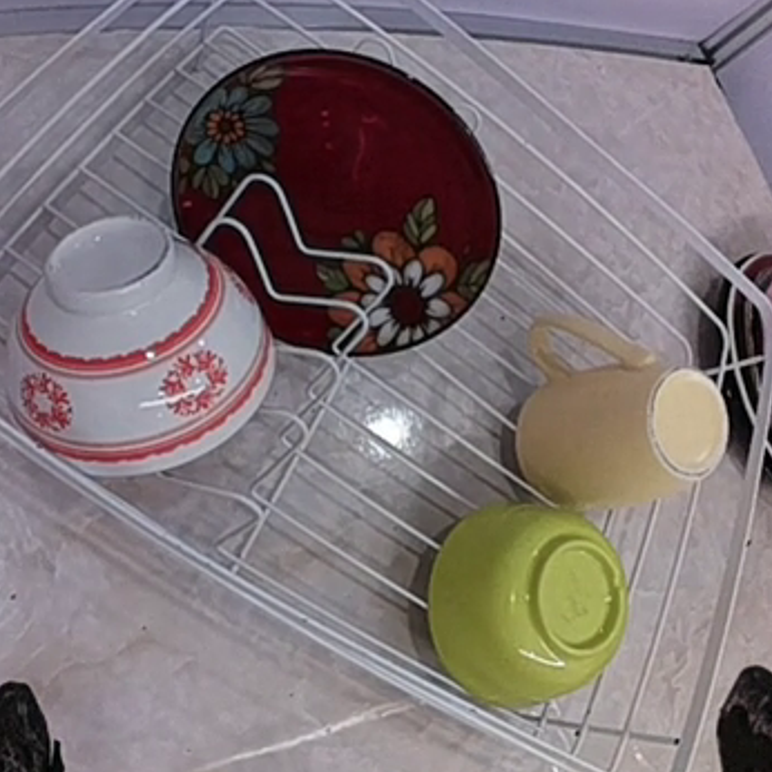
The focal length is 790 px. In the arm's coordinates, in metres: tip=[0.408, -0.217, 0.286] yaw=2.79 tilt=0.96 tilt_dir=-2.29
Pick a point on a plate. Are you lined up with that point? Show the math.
Plate: at (349, 181)
Going straight down, the gripper lands at: (99, 678)
Gap right in the image ≈ 0.075 m
Gap up in the image ≈ 0.214 m
Image right, in the arm's axes = (cos(yaw), sin(yaw)) = (cos(2.79), sin(2.79)) = (-0.939, 0.344)
Image up, in the arm's axes = (-sin(yaw), cos(yaw)) = (-0.344, -0.939)
Move = gap right · image right + gap up · image up = 0.075 · (-0.939, 0.344) + 0.214 · (-0.344, -0.939) = (-0.144, -0.175) m
New position = tip + move = (0.408, -0.217) + (-0.144, -0.175) = (0.264, -0.392) m
Length of the move = √((-0.144)² + (-0.175)²) = 0.227 m
Lined up (within 0.02 m)? 0.227 ≥ 0.02, so no
